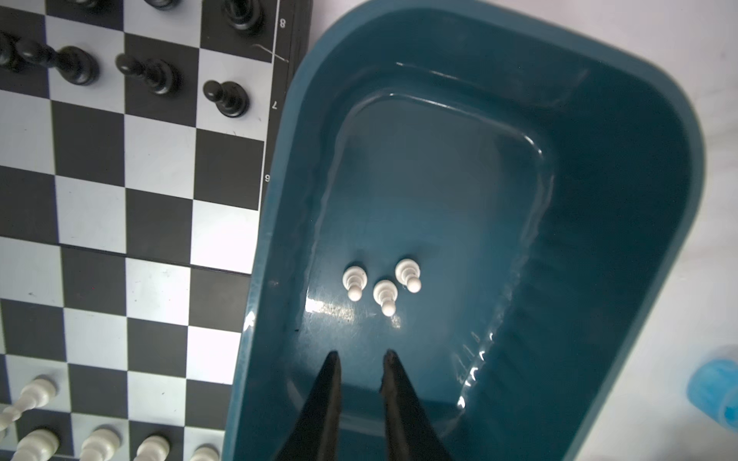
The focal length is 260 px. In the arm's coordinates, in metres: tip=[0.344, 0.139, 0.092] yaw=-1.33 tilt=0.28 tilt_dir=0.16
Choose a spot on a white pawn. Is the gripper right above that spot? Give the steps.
White pawn: at (385, 290)
Spot straight below the gripper: (354, 291)
Gap right in the image ~ 0.020 m
Gap up in the image ~ -0.006 m
Image right, in the arm's axes = (cos(yaw), sin(yaw)) = (cos(-1.33), sin(-1.33)) = (0.238, -0.971)
Image up, in the arm's axes = (-sin(yaw), cos(yaw)) = (0.971, 0.238)
Move = gap right * image right + gap up * image up = 0.020 * (0.238, -0.971) + (-0.006) * (0.971, 0.238) = (-0.001, -0.021) m
New position = tip + move = (0.344, 0.139) + (-0.001, -0.021) = (0.343, 0.118) m
Length of the move = sqrt((-0.001)**2 + (-0.021)**2) = 0.021 m
Lined up (within 0.02 m)? 0.021 >= 0.02, so no
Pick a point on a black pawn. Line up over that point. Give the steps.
Black pawn: at (226, 93)
Spot straight below the gripper: (354, 291)
Gap right in the image ~ -0.059 m
Gap up in the image ~ 0.098 m
Image right, in the arm's axes = (cos(yaw), sin(yaw)) = (cos(-1.33), sin(-1.33)) = (0.238, -0.971)
Image up, in the arm's axes = (-sin(yaw), cos(yaw)) = (0.971, 0.238)
Move = gap right * image right + gap up * image up = -0.059 * (0.238, -0.971) + 0.098 * (0.971, 0.238) = (0.081, 0.081) m
New position = tip + move = (0.344, 0.139) + (0.081, 0.081) = (0.425, 0.220) m
Length of the move = sqrt(0.081**2 + 0.081**2) = 0.115 m
Lined up before the move (within 0.02 m)? 0.115 >= 0.02, so no
